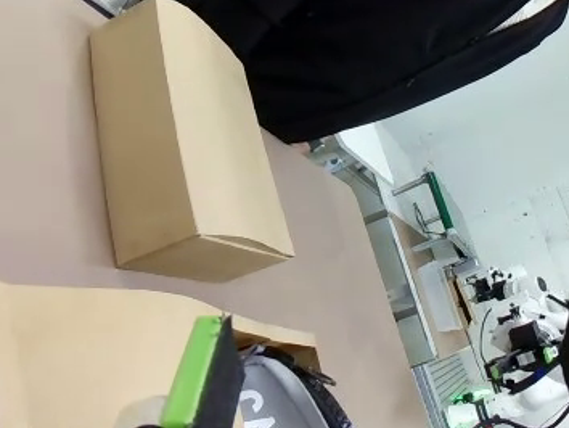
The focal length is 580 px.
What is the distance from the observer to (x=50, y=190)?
17.34 inches

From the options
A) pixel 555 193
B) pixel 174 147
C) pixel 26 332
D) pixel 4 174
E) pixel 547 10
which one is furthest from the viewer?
pixel 555 193

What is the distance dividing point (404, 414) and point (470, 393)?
54.29 inches

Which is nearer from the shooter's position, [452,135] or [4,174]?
[4,174]

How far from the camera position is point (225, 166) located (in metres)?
0.528

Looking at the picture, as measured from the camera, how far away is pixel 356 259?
1.154 m

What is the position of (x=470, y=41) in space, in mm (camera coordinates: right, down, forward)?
(263, -248, 781)

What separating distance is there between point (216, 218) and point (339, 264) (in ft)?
1.943

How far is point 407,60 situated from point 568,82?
3.375 metres

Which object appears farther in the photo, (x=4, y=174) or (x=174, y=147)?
(x=174, y=147)

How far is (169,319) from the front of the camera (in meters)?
0.390

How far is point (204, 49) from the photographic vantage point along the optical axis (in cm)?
56.9

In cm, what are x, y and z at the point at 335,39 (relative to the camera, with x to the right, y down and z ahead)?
(6.7, -24.2, 78.5)

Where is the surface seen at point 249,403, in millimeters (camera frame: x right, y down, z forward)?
(-33, 164, 492)

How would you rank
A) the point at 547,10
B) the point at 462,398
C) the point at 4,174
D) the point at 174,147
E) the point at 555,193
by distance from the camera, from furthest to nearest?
the point at 555,193 → the point at 462,398 → the point at 547,10 → the point at 174,147 → the point at 4,174

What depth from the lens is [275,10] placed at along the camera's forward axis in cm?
71.3

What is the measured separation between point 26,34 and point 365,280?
85.1 centimetres

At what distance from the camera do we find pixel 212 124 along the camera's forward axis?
531 millimetres

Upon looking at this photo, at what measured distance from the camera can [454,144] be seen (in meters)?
3.831

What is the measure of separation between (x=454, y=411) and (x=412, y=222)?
88.1cm

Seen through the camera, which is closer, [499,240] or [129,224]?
[129,224]

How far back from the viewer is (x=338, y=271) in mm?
1017

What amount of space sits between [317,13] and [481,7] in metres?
0.229
